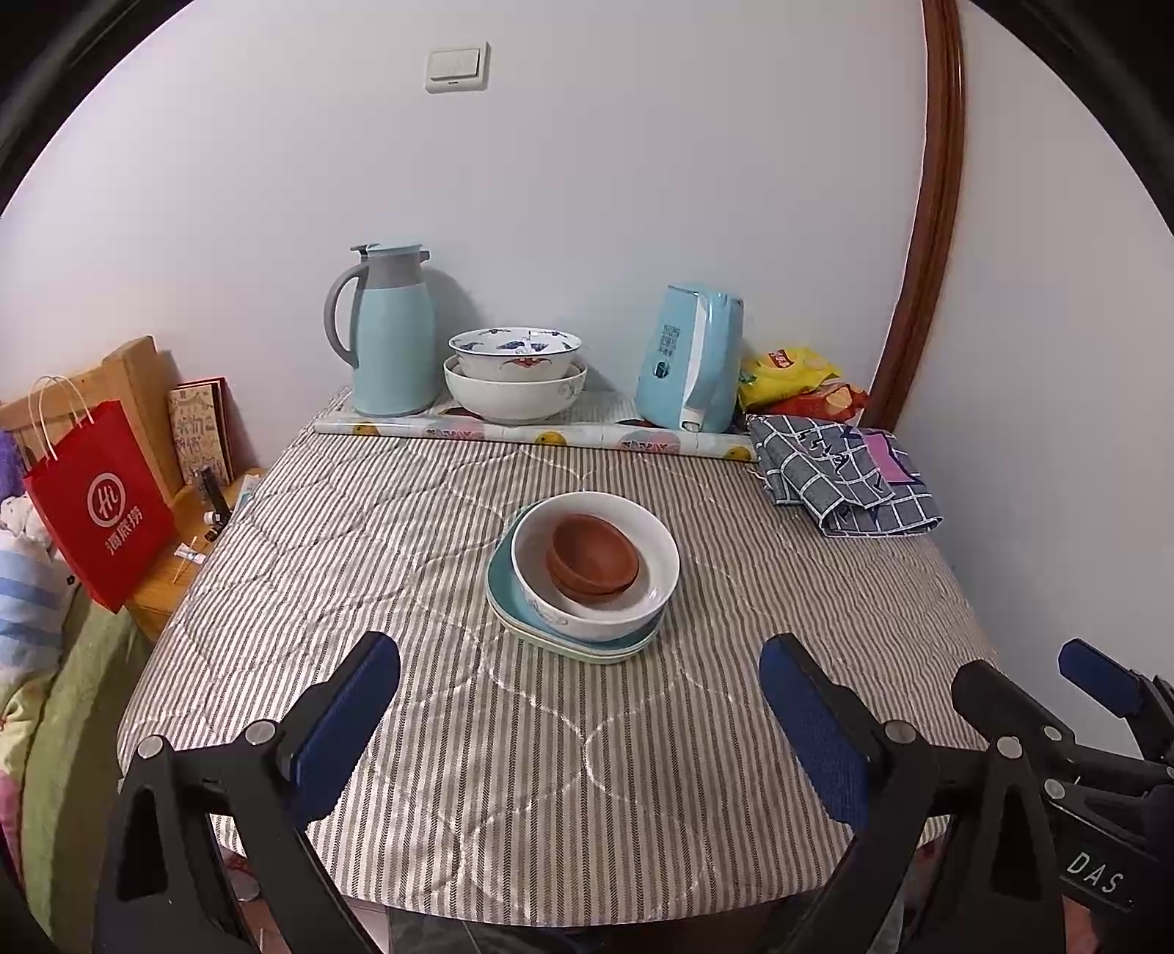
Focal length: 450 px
Of the blue kettle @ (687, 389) and the brown bowl @ (593, 558), the narrower object in reality is the brown bowl.
The way the pale blue jug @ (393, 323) must go, vertically in the frame, to land at the white bowl @ (609, 621) is down.
the on-screen vertical direction for getting the brown bowl @ (593, 558) to the pale blue jug is up
Looking at the image, the teal plate @ (503, 591) is positioned relative to the pale blue jug in this vertical direction: down.
Horizontal centring requires the pale blue jug to move toward the right.
